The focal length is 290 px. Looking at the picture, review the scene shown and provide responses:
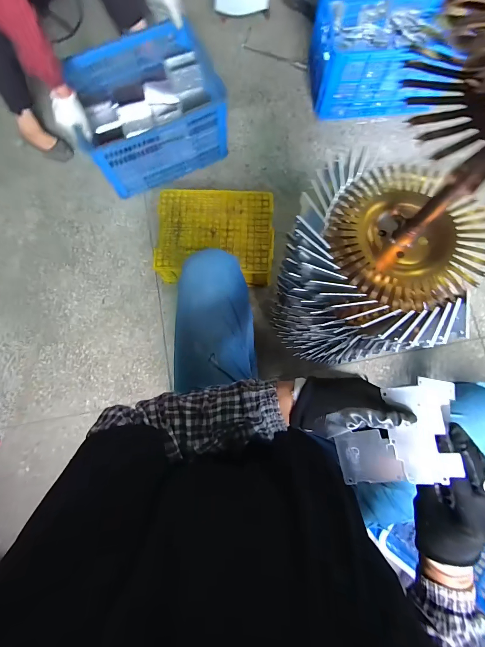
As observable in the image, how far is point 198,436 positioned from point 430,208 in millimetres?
425

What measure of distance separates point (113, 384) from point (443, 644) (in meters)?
0.944

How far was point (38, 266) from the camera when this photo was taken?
1.024 meters

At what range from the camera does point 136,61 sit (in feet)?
3.051

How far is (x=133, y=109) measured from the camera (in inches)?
36.62

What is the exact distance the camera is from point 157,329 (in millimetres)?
1016

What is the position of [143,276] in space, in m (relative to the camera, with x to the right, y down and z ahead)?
(-0.360, -0.172, 1.042)

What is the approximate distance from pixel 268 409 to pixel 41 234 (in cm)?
110.8

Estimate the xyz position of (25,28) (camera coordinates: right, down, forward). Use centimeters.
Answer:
(-48.4, -65.7, 63.9)

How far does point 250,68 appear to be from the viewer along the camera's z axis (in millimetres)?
1094

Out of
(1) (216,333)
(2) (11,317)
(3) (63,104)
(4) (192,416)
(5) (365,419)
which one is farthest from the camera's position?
(2) (11,317)

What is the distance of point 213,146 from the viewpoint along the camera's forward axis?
1004 mm

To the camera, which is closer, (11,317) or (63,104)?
(63,104)

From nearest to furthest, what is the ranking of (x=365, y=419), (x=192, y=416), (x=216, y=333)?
1. (x=365, y=419)
2. (x=192, y=416)
3. (x=216, y=333)

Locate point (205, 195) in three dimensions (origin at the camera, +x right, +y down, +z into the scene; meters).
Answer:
(-0.122, -0.424, 0.952)

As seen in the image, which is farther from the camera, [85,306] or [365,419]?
[85,306]

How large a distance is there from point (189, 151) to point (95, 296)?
1.986 ft

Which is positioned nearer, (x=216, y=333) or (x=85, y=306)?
(x=216, y=333)

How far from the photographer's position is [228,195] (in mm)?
944

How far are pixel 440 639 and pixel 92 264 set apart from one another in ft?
3.950

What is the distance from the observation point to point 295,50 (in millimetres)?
1091

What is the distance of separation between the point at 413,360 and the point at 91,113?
1359 mm

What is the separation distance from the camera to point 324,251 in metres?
0.429
